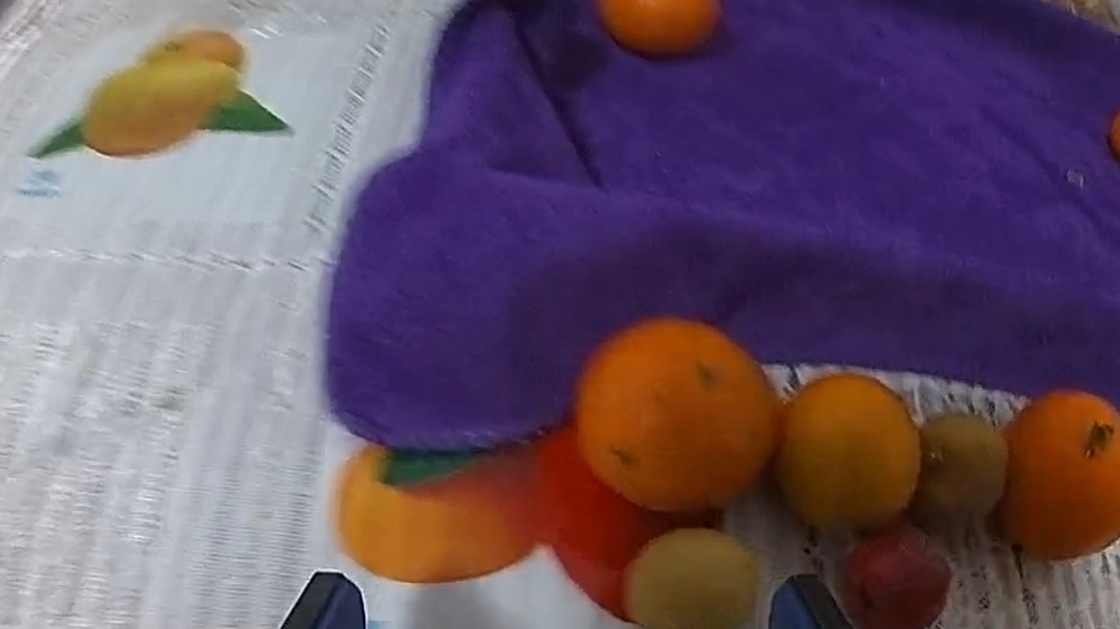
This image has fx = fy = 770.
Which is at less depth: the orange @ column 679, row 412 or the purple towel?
It's the orange.
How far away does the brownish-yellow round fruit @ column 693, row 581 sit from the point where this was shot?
That's 13.8 centimetres.
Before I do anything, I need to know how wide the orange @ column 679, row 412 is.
It measures about 4.0 centimetres.
